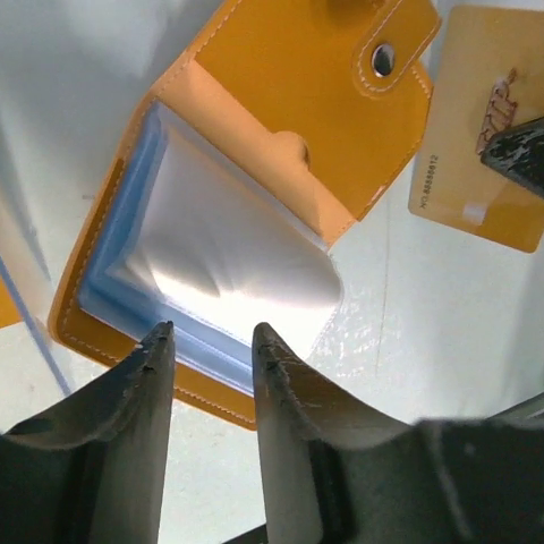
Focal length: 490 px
To protect a centred gripper from the tan-orange credit card @ (525, 59), on which side should a bumper pad go, left or right?
right
Would a rightward sideways sweep of the gripper, in the camera's view, be the direction that could clip the tan-orange credit card @ (525, 59)?
yes
